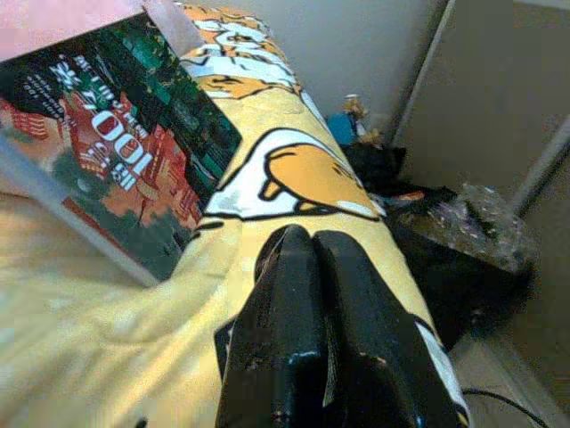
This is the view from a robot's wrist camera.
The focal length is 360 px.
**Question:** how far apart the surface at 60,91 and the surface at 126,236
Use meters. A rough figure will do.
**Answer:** 0.09 meters

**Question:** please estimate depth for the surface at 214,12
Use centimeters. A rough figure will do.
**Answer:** 102 centimeters

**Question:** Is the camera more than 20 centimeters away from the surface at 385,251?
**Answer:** yes

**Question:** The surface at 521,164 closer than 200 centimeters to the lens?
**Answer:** yes

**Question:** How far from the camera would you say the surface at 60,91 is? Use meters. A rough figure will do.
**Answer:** 0.20 meters

